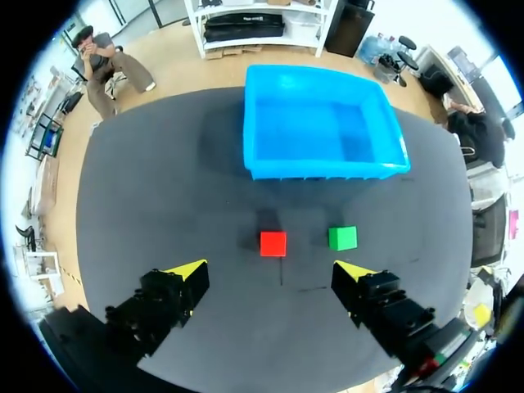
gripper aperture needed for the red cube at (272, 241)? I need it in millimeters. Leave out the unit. 30
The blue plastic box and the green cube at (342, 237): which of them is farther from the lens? blue plastic box
